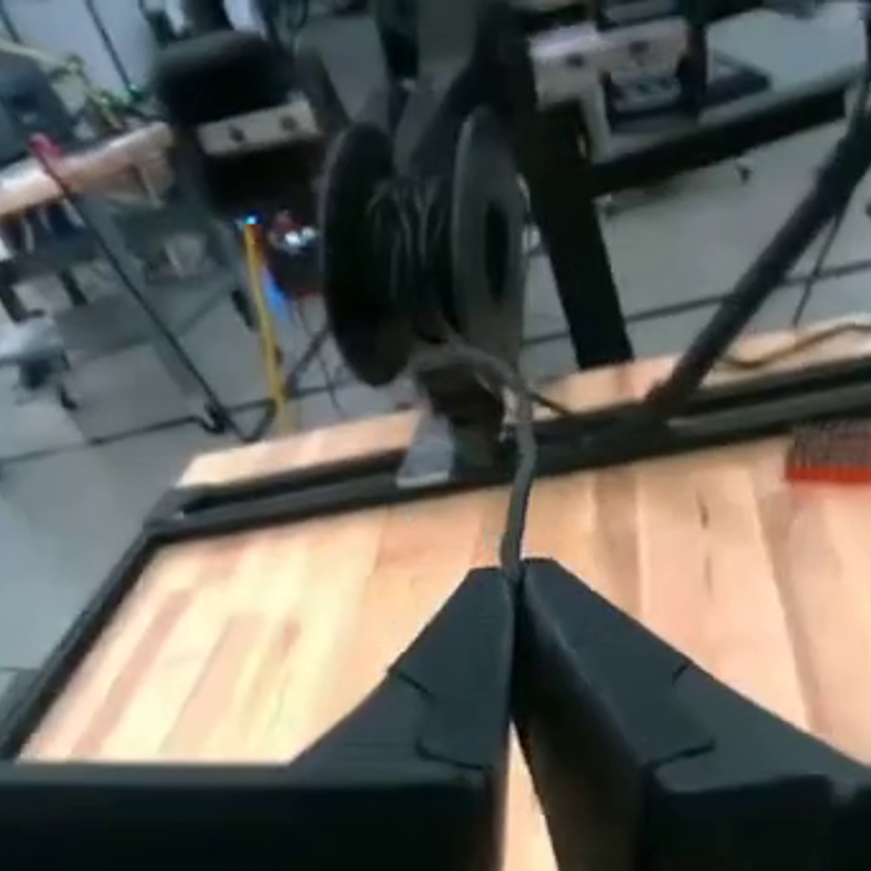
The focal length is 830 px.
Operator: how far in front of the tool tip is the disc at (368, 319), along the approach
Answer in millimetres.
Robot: 114 mm
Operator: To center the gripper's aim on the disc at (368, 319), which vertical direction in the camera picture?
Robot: Up
